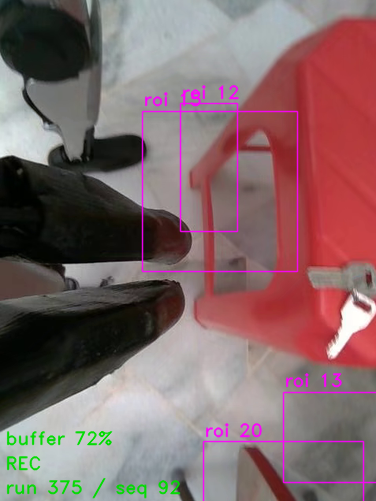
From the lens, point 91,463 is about 57.8 cm away.
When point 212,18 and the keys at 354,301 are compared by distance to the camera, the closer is the keys at 354,301.
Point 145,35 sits 66.9 cm from the camera.
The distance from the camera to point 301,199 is 21.5 cm.
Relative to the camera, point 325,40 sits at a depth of 22.4 cm.
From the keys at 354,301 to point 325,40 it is 18.5 cm.
